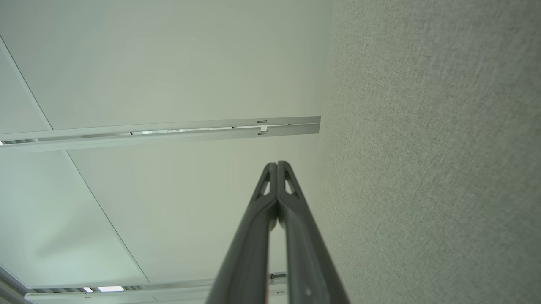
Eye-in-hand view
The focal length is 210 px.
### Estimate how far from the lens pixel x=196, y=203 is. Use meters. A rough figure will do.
0.98 meters

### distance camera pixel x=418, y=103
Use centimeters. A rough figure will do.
17 centimeters

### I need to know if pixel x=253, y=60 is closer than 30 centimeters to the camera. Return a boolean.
False

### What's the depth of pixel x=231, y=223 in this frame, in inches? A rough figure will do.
42 inches

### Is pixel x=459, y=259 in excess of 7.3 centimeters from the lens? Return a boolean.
True

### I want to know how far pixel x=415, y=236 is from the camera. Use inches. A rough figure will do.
7 inches

